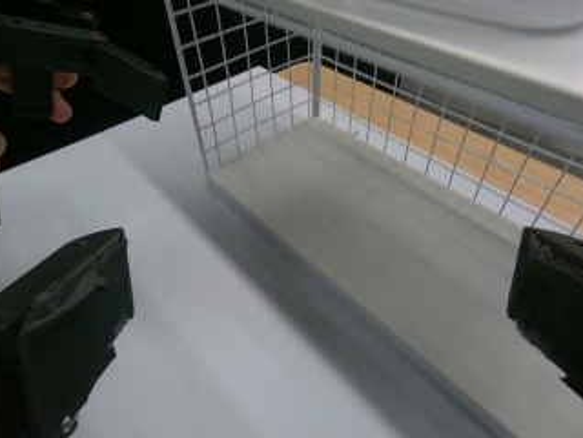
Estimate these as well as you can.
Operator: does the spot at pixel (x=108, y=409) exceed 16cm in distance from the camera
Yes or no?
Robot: Yes
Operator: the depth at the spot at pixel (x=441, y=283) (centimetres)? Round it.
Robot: 30cm
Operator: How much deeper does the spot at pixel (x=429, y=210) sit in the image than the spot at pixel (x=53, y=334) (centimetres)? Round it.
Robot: 29cm
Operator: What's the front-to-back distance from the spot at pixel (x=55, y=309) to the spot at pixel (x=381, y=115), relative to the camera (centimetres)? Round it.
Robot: 45cm
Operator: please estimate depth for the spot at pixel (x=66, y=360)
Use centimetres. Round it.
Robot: 6cm
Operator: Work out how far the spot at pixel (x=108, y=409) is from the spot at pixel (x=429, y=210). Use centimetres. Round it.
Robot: 29cm
